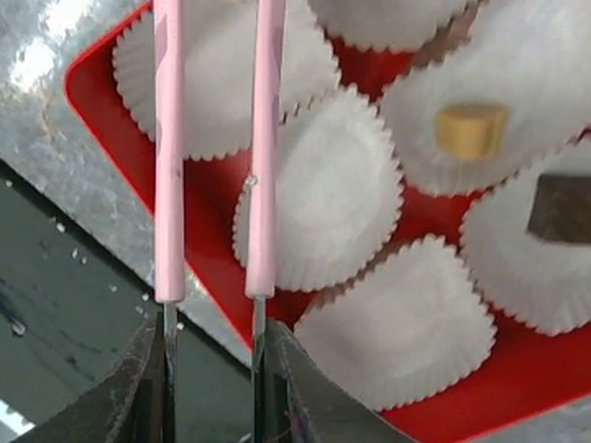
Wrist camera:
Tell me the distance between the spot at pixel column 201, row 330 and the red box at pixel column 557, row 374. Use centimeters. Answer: Roughly 16.0 centimeters.
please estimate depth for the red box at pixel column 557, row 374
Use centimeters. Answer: About 25.4 centimeters.
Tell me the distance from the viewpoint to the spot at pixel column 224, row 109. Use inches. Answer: Somewhere near 10.4 inches.
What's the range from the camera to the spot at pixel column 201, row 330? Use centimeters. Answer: Estimated at 31.8 centimeters.
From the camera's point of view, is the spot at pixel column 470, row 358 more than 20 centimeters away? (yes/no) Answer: yes
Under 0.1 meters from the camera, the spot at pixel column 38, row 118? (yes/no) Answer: no
